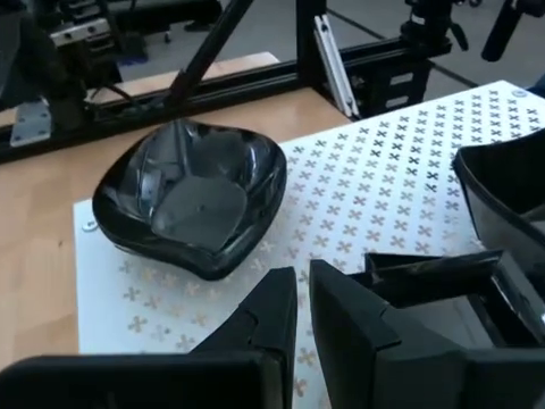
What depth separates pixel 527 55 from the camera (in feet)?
8.454

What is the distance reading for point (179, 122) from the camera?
19.9 centimetres

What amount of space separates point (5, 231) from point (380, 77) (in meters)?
0.592

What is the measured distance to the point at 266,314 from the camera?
7.1 centimetres

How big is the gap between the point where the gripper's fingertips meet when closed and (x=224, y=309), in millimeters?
54

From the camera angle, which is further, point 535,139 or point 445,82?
point 445,82

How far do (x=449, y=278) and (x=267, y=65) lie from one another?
0.564 metres

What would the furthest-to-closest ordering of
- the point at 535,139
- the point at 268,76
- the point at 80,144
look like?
the point at 268,76 → the point at 80,144 → the point at 535,139

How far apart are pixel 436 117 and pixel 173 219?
19.5cm

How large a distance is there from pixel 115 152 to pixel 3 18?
0.736 ft

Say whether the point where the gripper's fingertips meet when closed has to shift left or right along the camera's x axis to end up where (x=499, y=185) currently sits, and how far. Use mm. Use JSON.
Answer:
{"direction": "right", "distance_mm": 93}

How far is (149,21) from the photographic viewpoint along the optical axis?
837mm

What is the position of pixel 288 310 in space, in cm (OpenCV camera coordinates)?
(0.3, 2.1, 7.4)

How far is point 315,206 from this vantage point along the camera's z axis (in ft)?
0.636

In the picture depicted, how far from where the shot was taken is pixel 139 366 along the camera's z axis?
0.034m

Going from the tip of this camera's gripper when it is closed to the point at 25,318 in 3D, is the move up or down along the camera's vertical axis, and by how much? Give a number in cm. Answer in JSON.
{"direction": "down", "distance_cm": 7.8}

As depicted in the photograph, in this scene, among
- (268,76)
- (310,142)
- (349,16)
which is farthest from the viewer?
(349,16)

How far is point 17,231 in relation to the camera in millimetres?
385

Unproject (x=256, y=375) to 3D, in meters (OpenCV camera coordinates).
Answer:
(-0.002, 0.016, 0.035)

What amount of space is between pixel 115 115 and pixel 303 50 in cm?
29.5

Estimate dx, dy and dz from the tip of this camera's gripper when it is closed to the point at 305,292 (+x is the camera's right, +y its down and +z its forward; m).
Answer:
(0.007, 0.017, 0.045)

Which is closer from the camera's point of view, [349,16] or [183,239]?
[183,239]

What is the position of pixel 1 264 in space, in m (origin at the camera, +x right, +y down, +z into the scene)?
(-0.268, 0.059, 0.352)

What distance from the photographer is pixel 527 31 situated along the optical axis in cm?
288.5

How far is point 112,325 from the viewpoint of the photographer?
14.7 cm

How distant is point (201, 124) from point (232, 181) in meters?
0.051

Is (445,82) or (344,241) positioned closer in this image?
(344,241)
